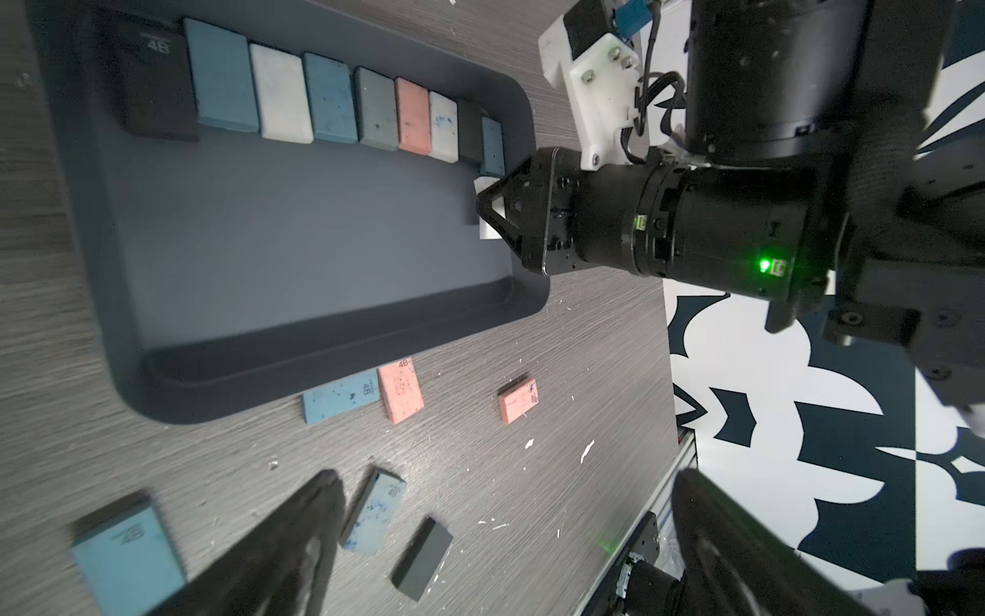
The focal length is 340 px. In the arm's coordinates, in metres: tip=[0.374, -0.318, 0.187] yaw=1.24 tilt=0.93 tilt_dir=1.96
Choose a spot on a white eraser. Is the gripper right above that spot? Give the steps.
White eraser: pixel (278, 71)
Going straight down, the gripper lands at: (316, 405)
Gap right in the picture ≈ -0.030 m
Gap up in the picture ≈ 0.176 m
Picture right, in the arm's axes = (cos(yaw), sin(yaw)) = (cos(1.24), sin(1.24)) = (0.325, 0.946)
Picture up, in the arm's axes = (-sin(yaw), cos(yaw)) = (-0.946, 0.325)
Move = gap right × picture right + gap up × picture up = -0.030 × (0.325, 0.946) + 0.176 × (-0.946, 0.325) = (-0.176, 0.029) m
Target = tip + move = (0.374, -0.318) + (-0.176, 0.029) = (0.198, -0.289) m
Distance to move = √((-0.176)² + 0.029²) = 0.178 m
Lined up (within 0.02 m)? 0.178 ≥ 0.02, so no
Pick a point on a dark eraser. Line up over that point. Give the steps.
Dark eraser: pixel (470, 114)
Going straight down, the gripper lands at: (316, 405)
Gap right in the picture ≈ 0.107 m
Gap up in the picture ≈ 0.210 m
Picture right, in the arm's axes = (cos(yaw), sin(yaw)) = (cos(1.24), sin(1.24)) = (0.325, 0.946)
Picture up, in the arm's axes = (-sin(yaw), cos(yaw)) = (-0.946, 0.325)
Move = gap right × picture right + gap up × picture up = 0.107 × (0.325, 0.946) + 0.210 × (-0.946, 0.325) = (-0.164, 0.169) m
Target = tip + move = (0.374, -0.318) + (-0.164, 0.169) = (0.210, -0.149) m
Distance to move = √((-0.164)² + 0.169²) = 0.235 m
Already lined up (within 0.02 m)? 0.235 ≥ 0.02, so no
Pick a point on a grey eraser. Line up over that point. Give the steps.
Grey eraser: pixel (374, 86)
Going straight down, the gripper lands at: (316, 405)
Gap right in the picture ≈ 0.024 m
Gap up in the picture ≈ 0.193 m
Picture right, in the arm's axes = (cos(yaw), sin(yaw)) = (cos(1.24), sin(1.24)) = (0.325, 0.946)
Picture up, in the arm's axes = (-sin(yaw), cos(yaw)) = (-0.946, 0.325)
Move = gap right × picture right + gap up × picture up = 0.024 × (0.325, 0.946) + 0.193 × (-0.946, 0.325) = (-0.175, 0.085) m
Target = tip + move = (0.374, -0.318) + (-0.175, 0.085) = (0.199, -0.233) m
Distance to move = √((-0.175)² + 0.085²) = 0.195 m
Already lined up (within 0.02 m)? 0.195 ≥ 0.02, so no
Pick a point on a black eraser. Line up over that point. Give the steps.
Black eraser: pixel (149, 45)
Going straight down, the gripper lands at: (316, 405)
Gap right in the picture ≈ -0.080 m
Gap up in the picture ≈ 0.164 m
Picture right, in the arm's axes = (cos(yaw), sin(yaw)) = (cos(1.24), sin(1.24)) = (0.325, 0.946)
Picture up, in the arm's axes = (-sin(yaw), cos(yaw)) = (-0.946, 0.325)
Move = gap right × picture right + gap up × picture up = -0.080 × (0.325, 0.946) + 0.164 × (-0.946, 0.325) = (-0.181, -0.022) m
Target = tip + move = (0.374, -0.318) + (-0.181, -0.022) = (0.193, -0.340) m
Distance to move = √((-0.181)² + (-0.022)²) = 0.182 m
Already lined up (within 0.02 m)? 0.182 ≥ 0.02, so no
